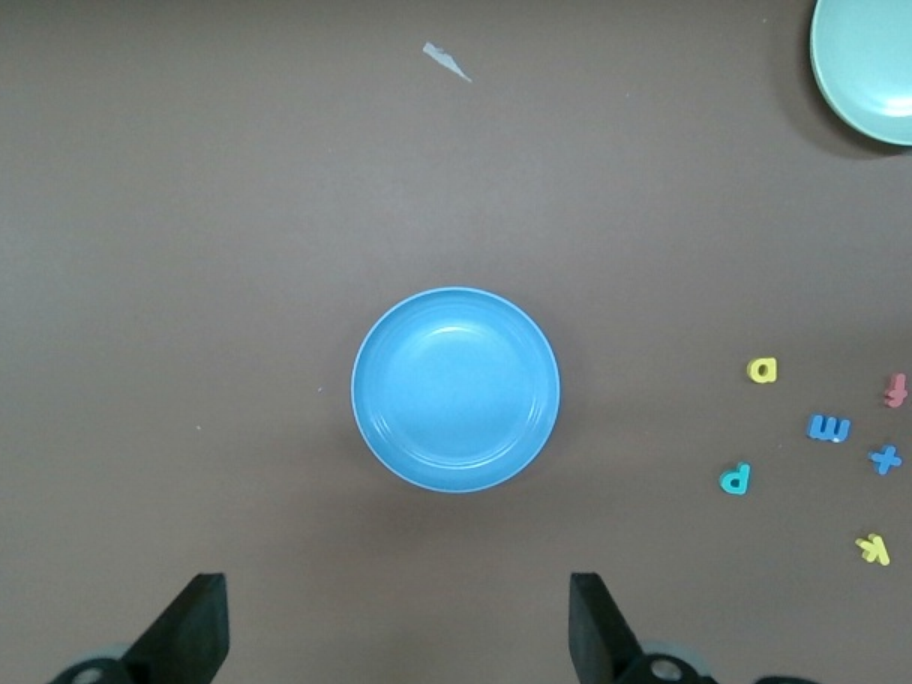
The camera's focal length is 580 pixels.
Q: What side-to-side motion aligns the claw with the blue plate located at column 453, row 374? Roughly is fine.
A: From here, 1 in right.
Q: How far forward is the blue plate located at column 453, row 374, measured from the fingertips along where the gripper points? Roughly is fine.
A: 16 in from the fingertips.
